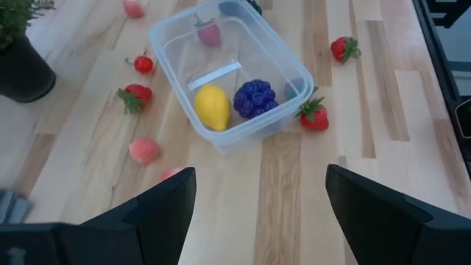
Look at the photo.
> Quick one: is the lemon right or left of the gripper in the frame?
left
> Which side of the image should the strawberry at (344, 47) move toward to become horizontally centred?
left
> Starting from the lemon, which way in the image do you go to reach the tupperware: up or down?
up
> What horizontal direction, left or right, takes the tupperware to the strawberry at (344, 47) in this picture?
right
